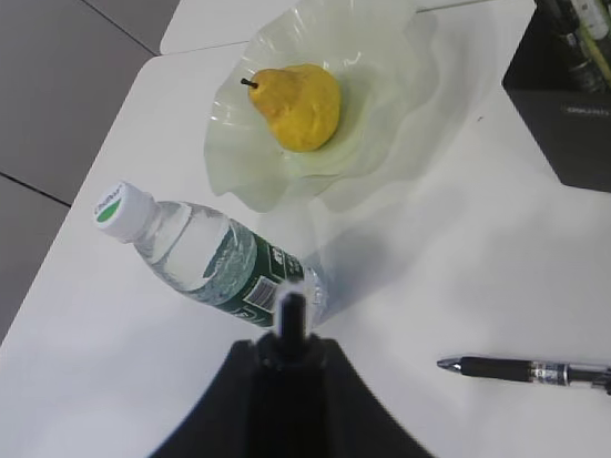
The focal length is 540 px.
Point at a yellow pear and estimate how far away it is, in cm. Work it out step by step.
Location: (298, 102)
Edge pixels: (279, 68), (326, 141)
Size in pixels = √((326 - 279)² + (141 - 68)²) = 87 px
Physical size ≈ 7.2 cm
Distance from the camera = focal length · physical size / size in pixels = 540 · 7.2 / 87 = 44.7 cm
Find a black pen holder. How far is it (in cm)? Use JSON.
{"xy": [579, 119], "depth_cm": 25.4}
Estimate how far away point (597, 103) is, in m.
0.238
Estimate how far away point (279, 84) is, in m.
0.436
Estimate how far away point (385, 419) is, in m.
0.084
